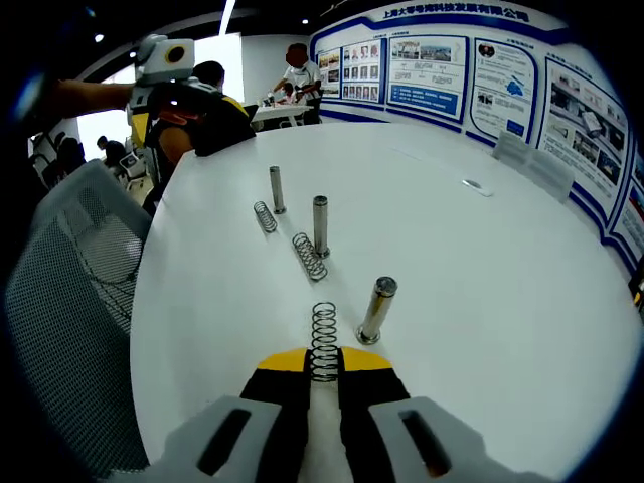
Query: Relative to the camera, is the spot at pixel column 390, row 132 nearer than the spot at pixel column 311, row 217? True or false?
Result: False.
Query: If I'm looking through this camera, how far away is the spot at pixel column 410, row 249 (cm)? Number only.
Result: 20.7
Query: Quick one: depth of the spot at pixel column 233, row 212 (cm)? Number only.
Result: 25.8
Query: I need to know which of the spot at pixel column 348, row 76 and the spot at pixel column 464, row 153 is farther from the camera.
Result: spot at pixel column 348, row 76
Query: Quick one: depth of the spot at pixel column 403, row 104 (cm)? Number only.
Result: 213.4
